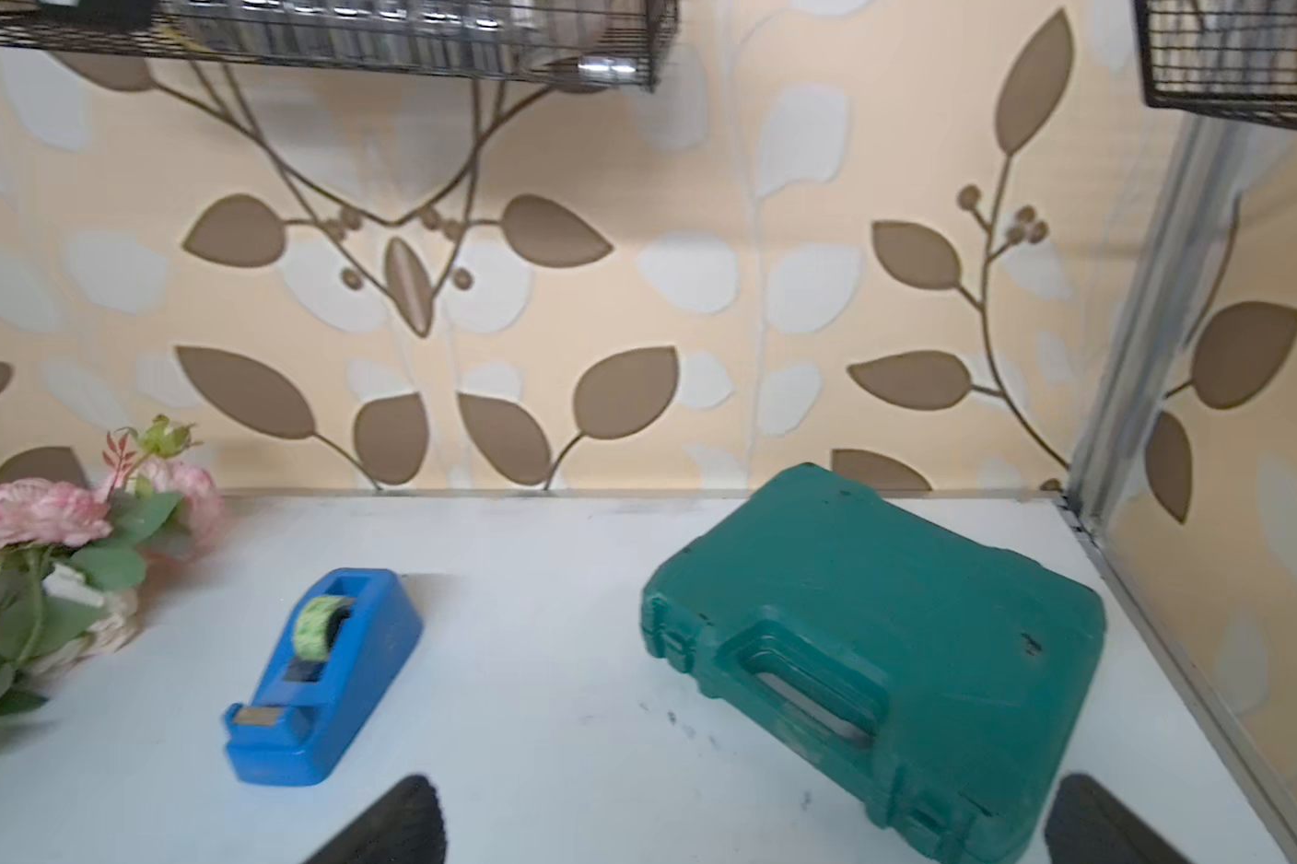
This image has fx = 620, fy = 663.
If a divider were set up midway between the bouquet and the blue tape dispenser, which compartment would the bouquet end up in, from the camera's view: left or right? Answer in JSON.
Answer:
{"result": "left"}
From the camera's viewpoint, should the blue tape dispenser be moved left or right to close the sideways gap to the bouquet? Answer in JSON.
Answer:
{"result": "left"}
